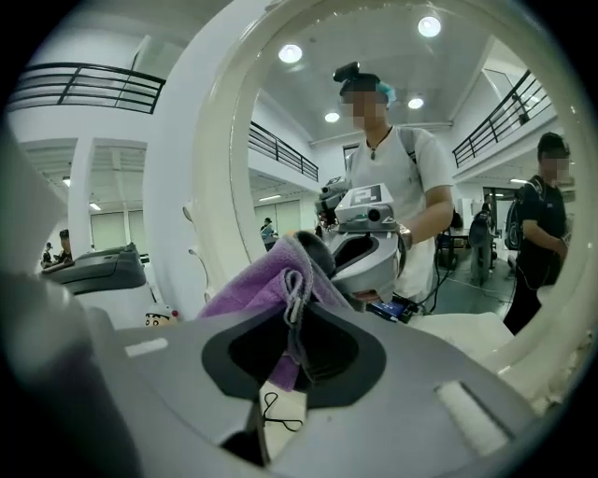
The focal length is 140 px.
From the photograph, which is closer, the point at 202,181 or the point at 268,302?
the point at 268,302

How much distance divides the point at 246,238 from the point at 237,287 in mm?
71

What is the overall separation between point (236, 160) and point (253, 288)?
0.16 m

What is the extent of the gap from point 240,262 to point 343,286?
11.5cm

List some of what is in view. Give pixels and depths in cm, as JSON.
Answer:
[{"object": "cloth", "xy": [252, 289], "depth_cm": 10.9}]

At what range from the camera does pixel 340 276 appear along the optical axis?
126mm

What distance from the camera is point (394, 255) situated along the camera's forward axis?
138mm

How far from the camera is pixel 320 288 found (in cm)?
11.0

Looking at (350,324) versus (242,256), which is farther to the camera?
(242,256)

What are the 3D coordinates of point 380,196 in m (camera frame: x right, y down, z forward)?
(0.131, -0.061, 0.206)

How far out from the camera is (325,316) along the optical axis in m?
0.08

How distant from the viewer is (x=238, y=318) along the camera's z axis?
0.07 metres

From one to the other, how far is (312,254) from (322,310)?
5.1 cm

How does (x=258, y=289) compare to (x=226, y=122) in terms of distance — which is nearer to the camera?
(x=258, y=289)

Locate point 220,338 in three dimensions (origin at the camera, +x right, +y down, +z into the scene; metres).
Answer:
(-0.037, 0.049, 0.052)

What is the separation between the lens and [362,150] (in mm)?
528

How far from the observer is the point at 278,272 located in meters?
0.11

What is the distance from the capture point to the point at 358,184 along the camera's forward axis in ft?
1.81
